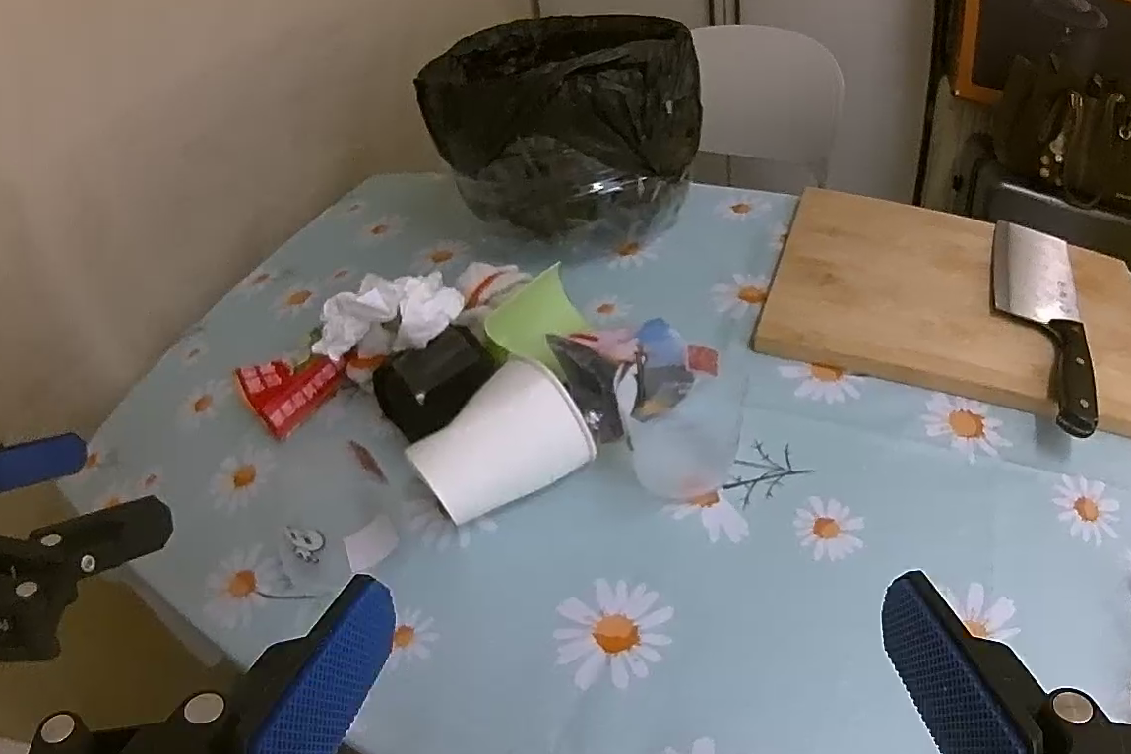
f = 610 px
Operator: Set down on a tray, which would leave less free space on it, the black plastic bag at pixel (x=569, y=126) or the paper cup at pixel (x=520, y=433)?
Robot: the black plastic bag
Operator: Standing equally far from each, which of the paper cup at pixel (x=520, y=433) or the black plastic bag at pixel (x=569, y=126) would call for the shorter focal length to fill the shot?
Robot: the black plastic bag
